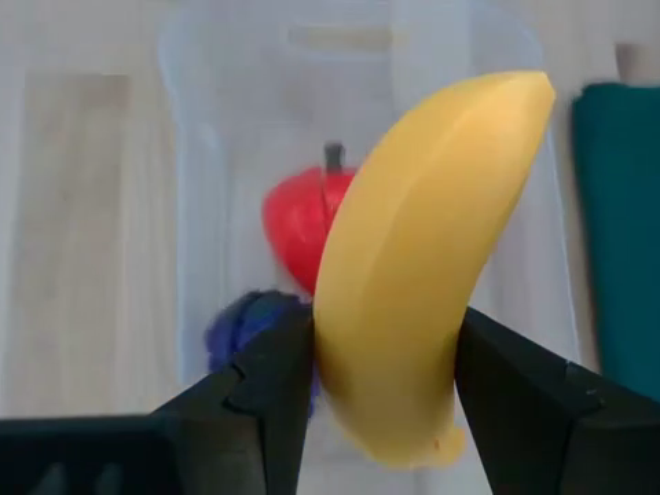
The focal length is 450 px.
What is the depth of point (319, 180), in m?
0.182
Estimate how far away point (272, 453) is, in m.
0.067
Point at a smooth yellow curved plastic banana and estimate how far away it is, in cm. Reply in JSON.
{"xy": [436, 186], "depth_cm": 8.5}
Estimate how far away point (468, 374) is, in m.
0.094
